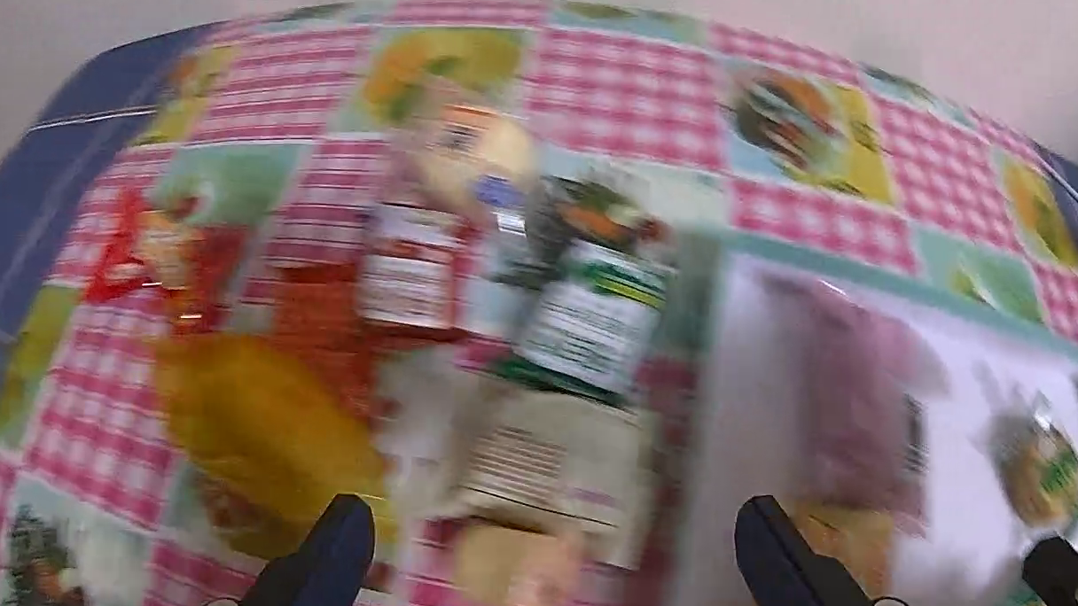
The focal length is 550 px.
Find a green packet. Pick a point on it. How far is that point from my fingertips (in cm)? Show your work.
Where the fingertips would meet: at (549, 500), depth ≈ 13.1 cm
Green packet: at (589, 330), depth ≈ 21.2 cm
Ahead = object depth - fingertip depth = 21.2 - 13.1 = 8.1 cm
Right of the fingertips ≈ 1.5 cm
Down from the fingertips ≈ -4.5 cm
Straight-line distance = √(ahead² + right² + down²) = √(8.1² + 1.5² + (-4.5)²) = 9.4 cm
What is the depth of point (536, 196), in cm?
27.4
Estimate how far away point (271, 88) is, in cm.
32.1
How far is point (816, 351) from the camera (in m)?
0.22
